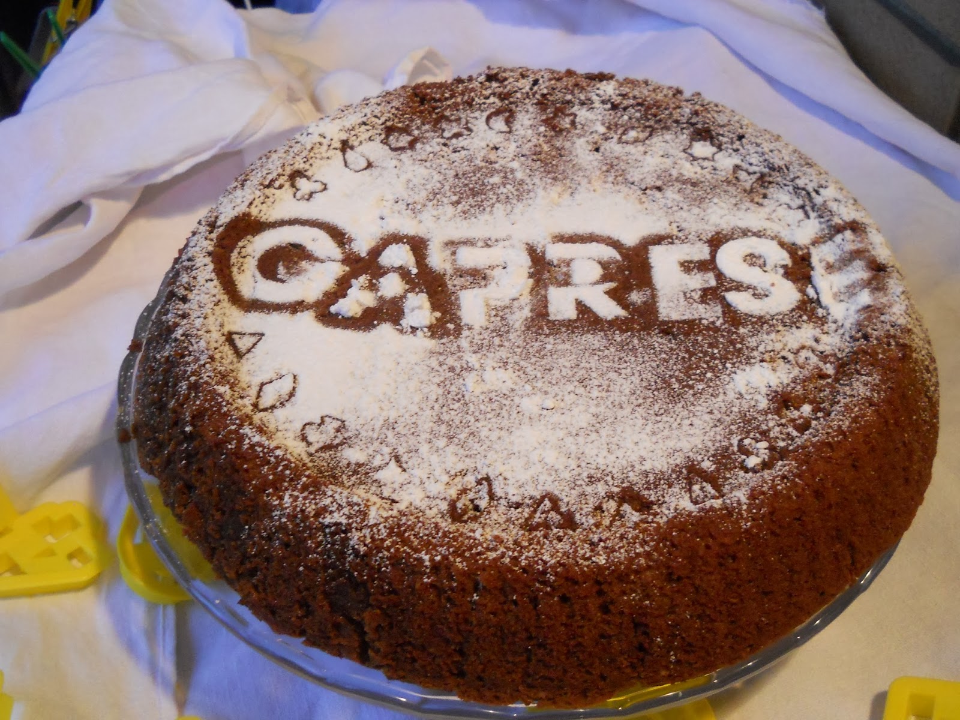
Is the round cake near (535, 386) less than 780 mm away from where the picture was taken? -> yes
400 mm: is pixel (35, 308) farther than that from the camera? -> yes
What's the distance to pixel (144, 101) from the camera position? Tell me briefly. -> Around 572 mm.
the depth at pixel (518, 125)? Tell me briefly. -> 530 mm, roughly.
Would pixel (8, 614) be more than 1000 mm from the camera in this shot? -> no
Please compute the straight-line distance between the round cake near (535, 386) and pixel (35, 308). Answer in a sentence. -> I get 244 mm.
